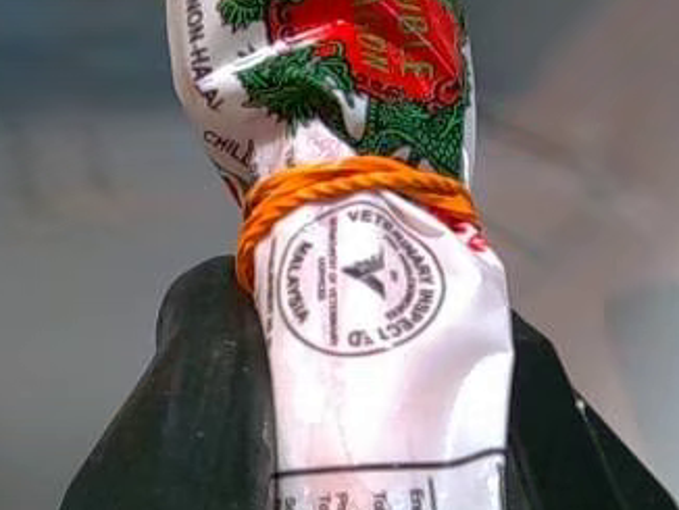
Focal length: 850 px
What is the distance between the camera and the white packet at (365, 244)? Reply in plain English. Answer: I'd say 7.2 cm.
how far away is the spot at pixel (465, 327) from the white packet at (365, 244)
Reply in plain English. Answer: Close to 1.1 cm.
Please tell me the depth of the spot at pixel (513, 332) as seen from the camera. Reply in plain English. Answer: That's 7.6 cm.
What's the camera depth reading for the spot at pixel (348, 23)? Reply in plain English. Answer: Somewhere near 8.2 cm.
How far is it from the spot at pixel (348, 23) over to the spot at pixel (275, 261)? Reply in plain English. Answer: Somewhere around 2.5 cm.
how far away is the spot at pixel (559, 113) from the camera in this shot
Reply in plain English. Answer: Looks like 35.5 cm.
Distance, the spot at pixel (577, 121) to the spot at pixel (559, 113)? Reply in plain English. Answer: About 1.2 cm apart.
